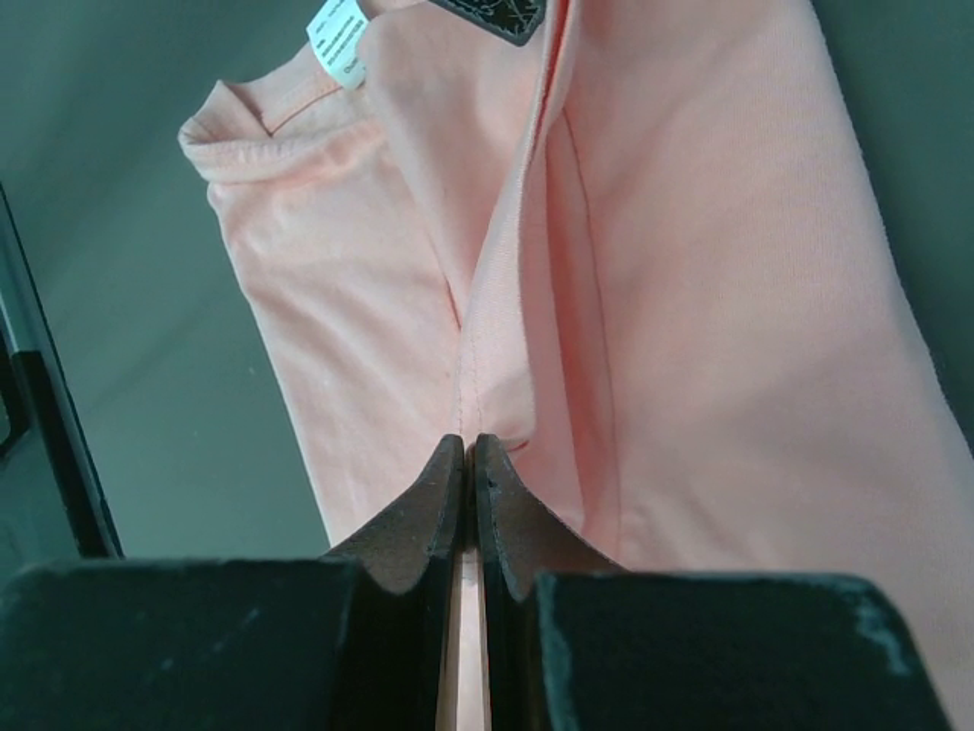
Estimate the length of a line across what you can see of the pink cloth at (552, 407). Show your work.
True span ≈ 20.4 cm
Endpoints: (317, 491), (898, 285)
Span in pixels = √((898 − 317)² + (491 − 285)²) = 616 px
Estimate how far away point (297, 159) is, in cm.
23.1
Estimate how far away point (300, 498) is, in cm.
25.3
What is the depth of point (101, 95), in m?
0.317
